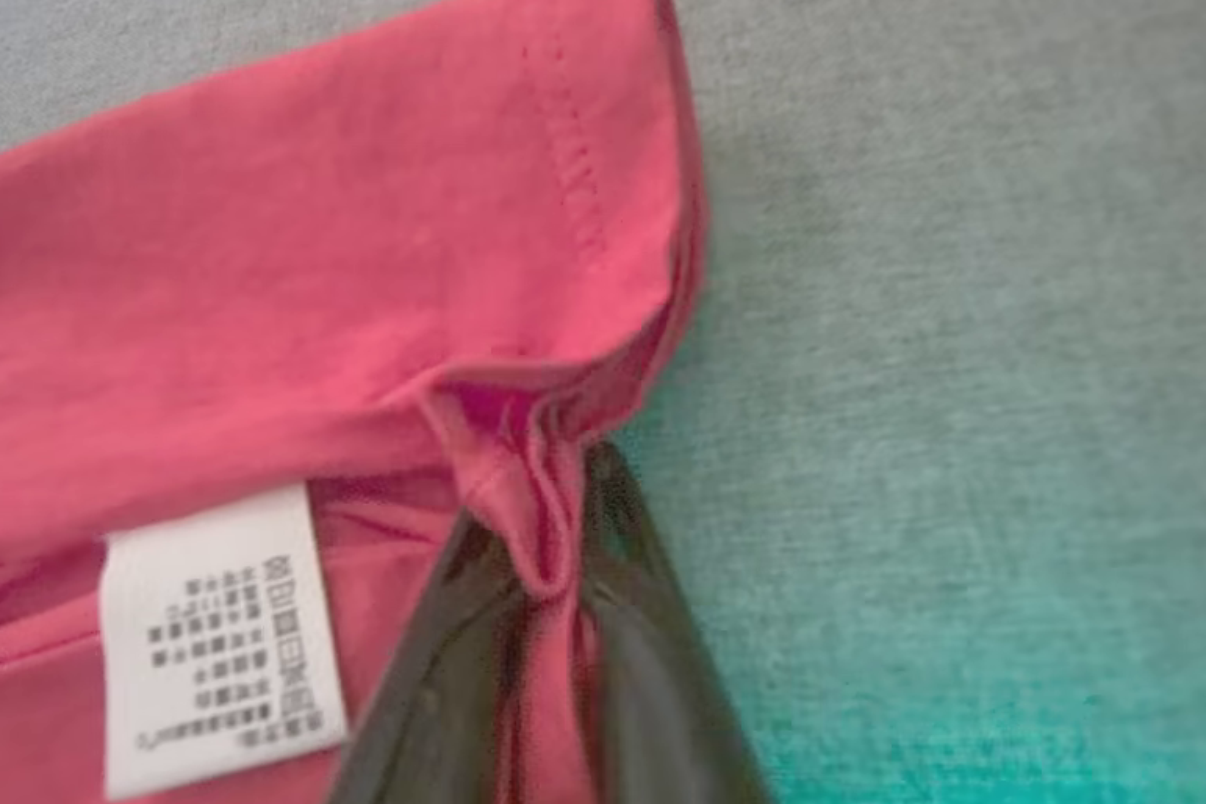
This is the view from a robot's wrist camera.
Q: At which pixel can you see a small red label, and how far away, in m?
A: Not found.
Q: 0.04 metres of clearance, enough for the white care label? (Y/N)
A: Y.
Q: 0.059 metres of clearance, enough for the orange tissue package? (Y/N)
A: No orange tissue package in this image.
